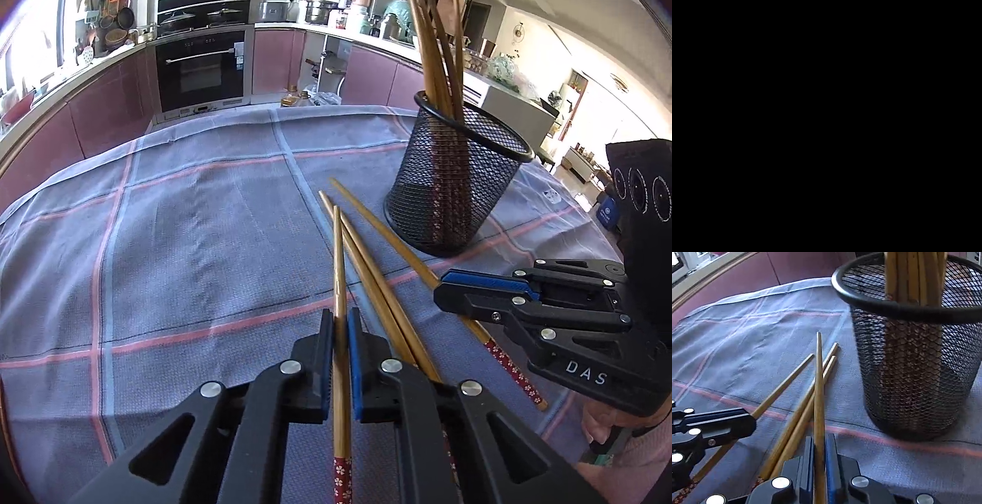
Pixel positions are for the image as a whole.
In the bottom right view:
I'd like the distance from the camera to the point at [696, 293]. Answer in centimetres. Roughly 63.4 centimetres.
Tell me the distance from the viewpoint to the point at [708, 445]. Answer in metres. 0.114 metres or so.
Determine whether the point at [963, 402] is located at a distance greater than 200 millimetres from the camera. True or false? False.
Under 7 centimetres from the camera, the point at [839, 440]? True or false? False.
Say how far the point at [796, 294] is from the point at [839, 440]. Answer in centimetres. I'd say 25.2 centimetres.
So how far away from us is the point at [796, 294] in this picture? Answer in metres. The depth is 0.313 metres.
